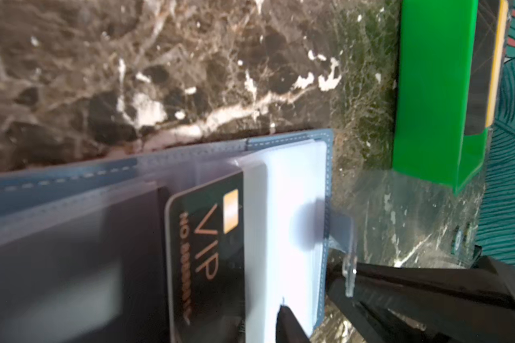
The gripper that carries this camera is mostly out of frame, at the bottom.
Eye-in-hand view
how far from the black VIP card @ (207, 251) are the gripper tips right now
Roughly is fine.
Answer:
3 cm
